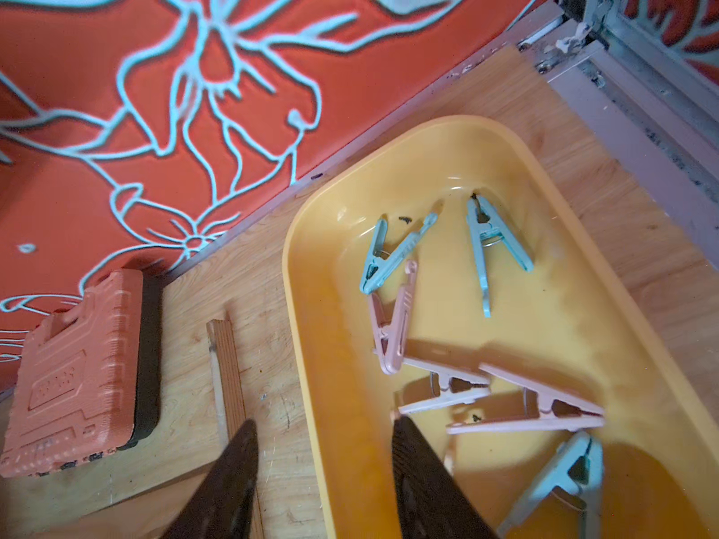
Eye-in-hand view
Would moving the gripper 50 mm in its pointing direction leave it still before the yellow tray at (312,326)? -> yes
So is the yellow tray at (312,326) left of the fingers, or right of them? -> left
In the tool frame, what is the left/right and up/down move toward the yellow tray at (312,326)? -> left by 13 mm, down by 44 mm
